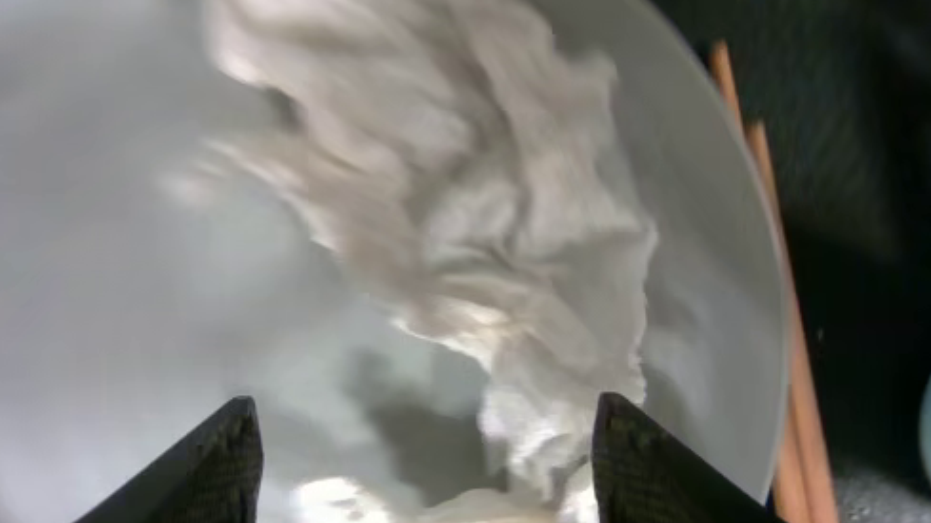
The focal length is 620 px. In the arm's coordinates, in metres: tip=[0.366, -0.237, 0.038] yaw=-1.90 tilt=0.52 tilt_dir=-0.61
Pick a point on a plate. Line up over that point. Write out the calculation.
Plate: at (59, 307)
Spot straight below the gripper: (396, 369)
Gap right in the image ≈ -0.069 m
Gap up in the image ≈ 0.014 m
Image right, in the arm's axes = (cos(yaw), sin(yaw)) = (cos(-1.90), sin(-1.90)) = (-0.323, -0.946)
Image up, in the arm's axes = (-sin(yaw), cos(yaw)) = (0.946, -0.323)
Move = gap right * image right + gap up * image up = -0.069 * (-0.323, -0.946) + 0.014 * (0.946, -0.323) = (0.036, 0.061) m
Target = tip + move = (0.366, -0.237) + (0.036, 0.061) = (0.402, -0.176) m
Distance to move = sqrt(0.036^2 + 0.061^2) = 0.071 m
Lined up before moving (within 0.02 m)? 0.071 >= 0.02, so no
